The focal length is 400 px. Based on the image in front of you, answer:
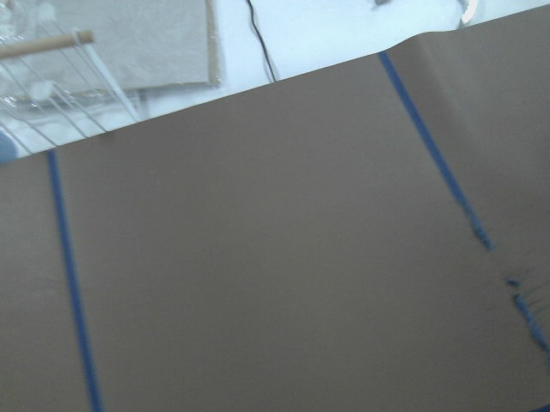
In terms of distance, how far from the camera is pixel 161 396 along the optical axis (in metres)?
0.37

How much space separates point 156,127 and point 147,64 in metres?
0.14

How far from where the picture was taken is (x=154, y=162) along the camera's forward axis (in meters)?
0.44

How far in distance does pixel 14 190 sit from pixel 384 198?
1.333ft

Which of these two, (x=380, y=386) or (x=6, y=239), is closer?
(x=380, y=386)

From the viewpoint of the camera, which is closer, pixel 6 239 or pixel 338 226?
pixel 338 226

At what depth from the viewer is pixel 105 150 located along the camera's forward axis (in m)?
0.46

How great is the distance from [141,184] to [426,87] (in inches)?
13.02

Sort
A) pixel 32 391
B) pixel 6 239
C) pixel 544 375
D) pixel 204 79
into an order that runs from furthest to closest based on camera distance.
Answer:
pixel 204 79 → pixel 6 239 → pixel 32 391 → pixel 544 375

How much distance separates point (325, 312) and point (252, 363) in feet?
0.27

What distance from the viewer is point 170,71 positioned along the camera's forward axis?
21.10 inches

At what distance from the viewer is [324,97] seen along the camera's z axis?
447 mm

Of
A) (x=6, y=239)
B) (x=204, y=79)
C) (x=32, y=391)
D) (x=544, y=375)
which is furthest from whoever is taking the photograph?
(x=204, y=79)

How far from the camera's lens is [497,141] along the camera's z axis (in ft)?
1.35

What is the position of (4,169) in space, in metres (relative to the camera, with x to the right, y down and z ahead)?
(-0.311, -0.045, 0.458)

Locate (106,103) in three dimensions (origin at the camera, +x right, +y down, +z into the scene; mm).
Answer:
(-222, -139, 527)

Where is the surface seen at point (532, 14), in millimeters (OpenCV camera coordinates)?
(296, -224, 457)

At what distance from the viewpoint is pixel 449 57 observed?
0.45 metres

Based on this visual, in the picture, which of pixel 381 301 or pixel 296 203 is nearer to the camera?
pixel 381 301

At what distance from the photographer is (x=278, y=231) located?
406 millimetres

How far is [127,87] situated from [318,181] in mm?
297

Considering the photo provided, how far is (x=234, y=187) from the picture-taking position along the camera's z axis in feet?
1.40

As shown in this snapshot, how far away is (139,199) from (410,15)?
415 millimetres
